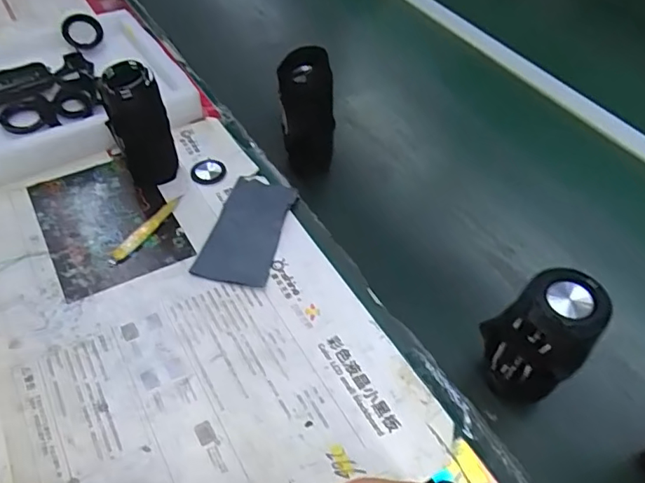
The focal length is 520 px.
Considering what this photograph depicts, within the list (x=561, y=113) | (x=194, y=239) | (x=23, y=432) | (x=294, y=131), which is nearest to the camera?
(x=23, y=432)

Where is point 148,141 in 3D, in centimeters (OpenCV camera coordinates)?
(-21.2, -12.2, 62.6)

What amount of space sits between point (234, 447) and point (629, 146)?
84.5 centimetres

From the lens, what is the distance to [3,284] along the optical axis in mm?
544

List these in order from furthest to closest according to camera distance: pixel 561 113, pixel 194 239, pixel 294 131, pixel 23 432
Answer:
pixel 561 113, pixel 294 131, pixel 194 239, pixel 23 432

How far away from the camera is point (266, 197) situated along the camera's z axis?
2.147 ft

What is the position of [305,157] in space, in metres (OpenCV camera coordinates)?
(-0.024, -0.115, 0.714)

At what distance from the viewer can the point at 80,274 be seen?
1.836 ft

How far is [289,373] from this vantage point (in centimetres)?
50.5

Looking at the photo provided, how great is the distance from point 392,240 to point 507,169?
375 mm

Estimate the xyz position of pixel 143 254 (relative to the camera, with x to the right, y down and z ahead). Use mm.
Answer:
(-205, 15, 589)

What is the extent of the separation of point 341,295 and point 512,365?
0.596ft

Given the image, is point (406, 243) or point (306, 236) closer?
point (306, 236)

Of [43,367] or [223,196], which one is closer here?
[43,367]

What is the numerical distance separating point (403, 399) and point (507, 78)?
66.3 cm

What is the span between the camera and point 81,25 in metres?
0.824

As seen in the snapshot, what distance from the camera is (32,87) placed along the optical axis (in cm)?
72.6

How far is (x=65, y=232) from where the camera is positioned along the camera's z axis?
0.597 meters

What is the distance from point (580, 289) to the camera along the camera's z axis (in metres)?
0.430

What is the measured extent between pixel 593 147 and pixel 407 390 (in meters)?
0.683

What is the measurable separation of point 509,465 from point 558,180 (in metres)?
0.680

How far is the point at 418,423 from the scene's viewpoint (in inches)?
18.91

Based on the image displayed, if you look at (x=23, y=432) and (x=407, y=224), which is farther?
(x=407, y=224)
